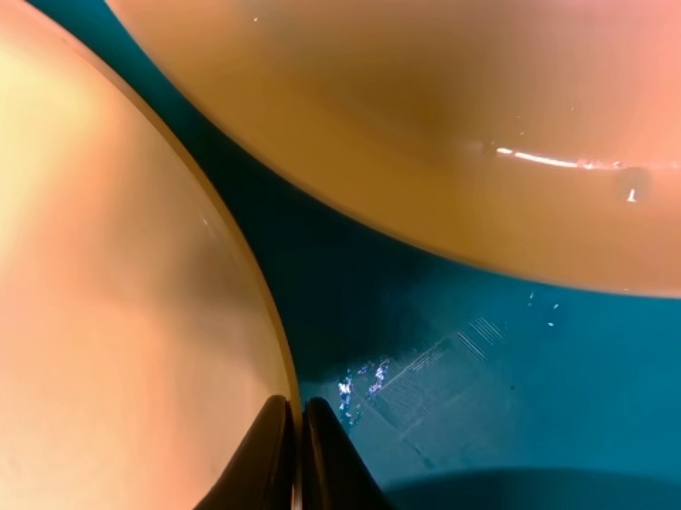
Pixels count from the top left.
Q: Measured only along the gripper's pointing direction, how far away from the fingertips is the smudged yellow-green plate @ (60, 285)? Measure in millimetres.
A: 21
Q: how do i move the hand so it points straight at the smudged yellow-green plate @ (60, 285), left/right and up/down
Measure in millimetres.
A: 54 left / 20 up
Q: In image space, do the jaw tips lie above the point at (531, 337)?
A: no
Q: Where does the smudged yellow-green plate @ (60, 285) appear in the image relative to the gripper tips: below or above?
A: above
